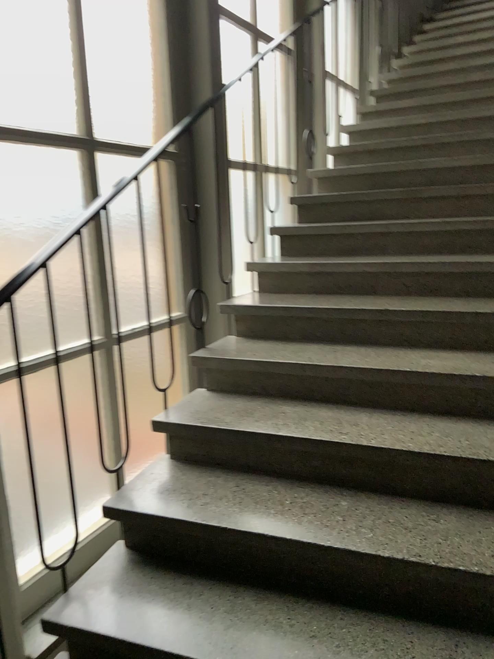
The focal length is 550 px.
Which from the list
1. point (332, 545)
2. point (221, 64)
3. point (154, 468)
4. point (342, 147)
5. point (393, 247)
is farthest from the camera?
point (342, 147)

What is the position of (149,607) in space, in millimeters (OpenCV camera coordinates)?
(-258, 760, 1462)

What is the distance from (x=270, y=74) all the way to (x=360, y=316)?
2172 mm

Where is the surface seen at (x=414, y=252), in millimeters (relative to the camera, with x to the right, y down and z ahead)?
(837, -348, 2727)

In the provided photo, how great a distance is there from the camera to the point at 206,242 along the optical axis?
3.00 m

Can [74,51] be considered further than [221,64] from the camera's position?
No

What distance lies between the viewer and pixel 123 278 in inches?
92.3

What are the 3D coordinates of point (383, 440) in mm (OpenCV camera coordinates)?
(427, 366, 1702)

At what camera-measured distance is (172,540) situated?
1.66m

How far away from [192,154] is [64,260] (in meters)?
1.08

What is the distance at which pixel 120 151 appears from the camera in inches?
97.4

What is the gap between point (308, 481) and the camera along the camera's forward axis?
179 cm

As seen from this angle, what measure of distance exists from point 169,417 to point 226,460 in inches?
10.9

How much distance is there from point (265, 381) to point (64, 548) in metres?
1.01

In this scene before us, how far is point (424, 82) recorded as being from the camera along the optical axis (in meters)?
4.45

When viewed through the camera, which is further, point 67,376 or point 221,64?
point 221,64

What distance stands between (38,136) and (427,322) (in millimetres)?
1654

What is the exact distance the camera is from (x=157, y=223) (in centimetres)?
255

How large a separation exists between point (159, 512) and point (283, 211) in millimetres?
2227

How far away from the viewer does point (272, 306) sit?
2.43 meters

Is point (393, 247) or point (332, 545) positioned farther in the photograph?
point (393, 247)

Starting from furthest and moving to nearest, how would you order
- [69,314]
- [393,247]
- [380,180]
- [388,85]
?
[388,85]
[380,180]
[393,247]
[69,314]

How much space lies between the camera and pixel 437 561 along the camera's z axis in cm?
137
